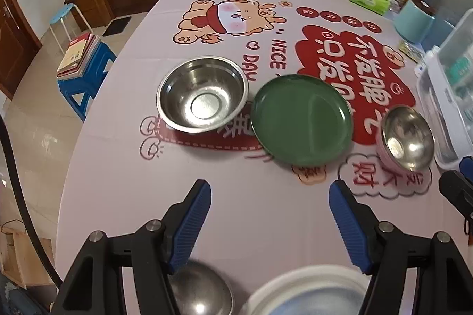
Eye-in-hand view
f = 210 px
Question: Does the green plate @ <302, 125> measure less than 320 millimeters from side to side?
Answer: yes

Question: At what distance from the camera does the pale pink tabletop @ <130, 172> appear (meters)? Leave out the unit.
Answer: 0.305

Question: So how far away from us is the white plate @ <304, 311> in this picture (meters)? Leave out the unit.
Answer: 0.228

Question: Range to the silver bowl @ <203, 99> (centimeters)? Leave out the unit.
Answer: 37.7

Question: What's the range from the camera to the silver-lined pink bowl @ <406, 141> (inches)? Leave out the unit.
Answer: 13.0

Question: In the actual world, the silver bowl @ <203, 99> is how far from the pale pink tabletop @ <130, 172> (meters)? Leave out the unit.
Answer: 0.187

